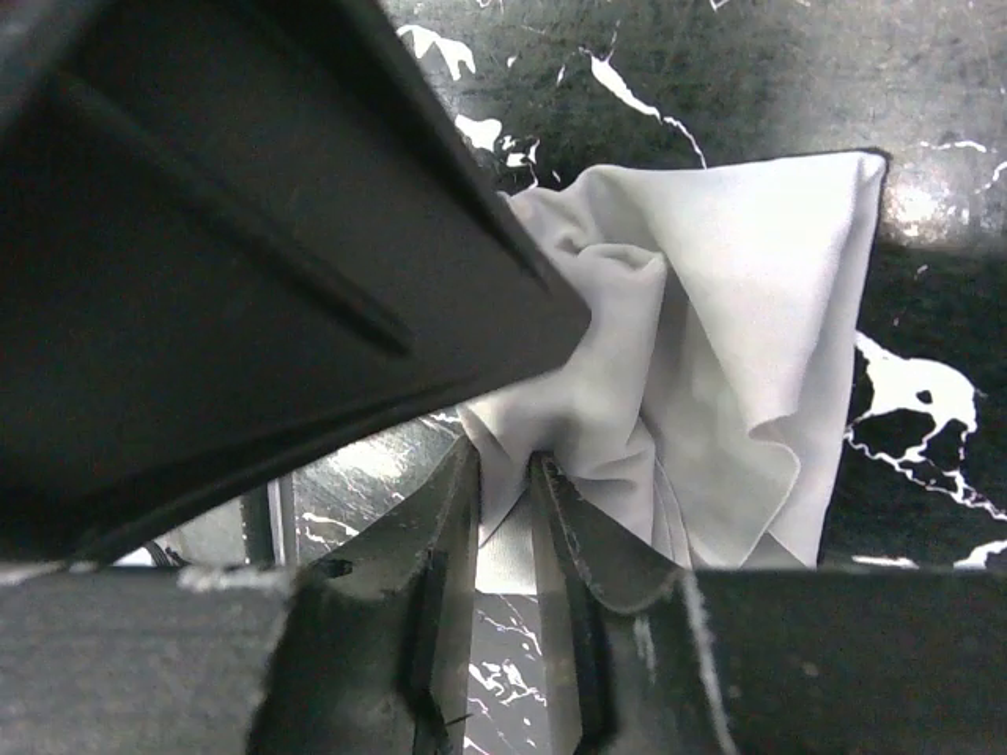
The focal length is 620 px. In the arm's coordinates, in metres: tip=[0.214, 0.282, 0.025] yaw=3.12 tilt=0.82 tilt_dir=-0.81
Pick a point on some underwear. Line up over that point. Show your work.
Underwear: at (740, 315)
Where the gripper would land: (546, 438)
Offset right in the image ≈ 0.050 m
Offset up in the image ≈ 0.042 m
Image right, in the arm's axes = (cos(yaw), sin(yaw)) = (cos(3.12), sin(3.12)) = (-1.000, 0.022)
Image up, in the arm's axes = (-sin(yaw), cos(yaw)) = (-0.022, -1.000)
Move = offset right × image right + offset up × image up = 0.050 × (-1.000, 0.022) + 0.042 × (-0.022, -1.000) = (-0.051, -0.041) m
Target = tip + move = (0.214, 0.282) + (-0.051, -0.041) = (0.163, 0.241) m
Length of the move = √((-0.051)² + (-0.041)²) = 0.065 m
Lined up already (within 0.02 m)? 0.065 ≥ 0.02, so no
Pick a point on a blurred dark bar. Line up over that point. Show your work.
Blurred dark bar: at (238, 254)
Where the gripper would land: (546, 438)
Offset right in the image ≈ 0.023 m (measured parallel to the ground, though from here the point appears left of the landing spot)
Offset up in the image ≈ 0.060 m
Image right, in the arm's axes = (cos(yaw), sin(yaw)) = (cos(3.12), sin(3.12)) = (-1.000, 0.022)
Image up, in the arm's axes = (-sin(yaw), cos(yaw)) = (-0.022, -1.000)
Move = offset right × image right + offset up × image up = 0.023 × (-1.000, 0.022) + 0.060 × (-0.022, -1.000) = (-0.024, -0.059) m
Target = tip + move = (0.214, 0.282) + (-0.024, -0.059) = (0.190, 0.223) m
Length of the move = √((-0.024)² + (-0.059)²) = 0.064 m
Lined up already (within 0.02 m)? 0.064 ≥ 0.02, so no
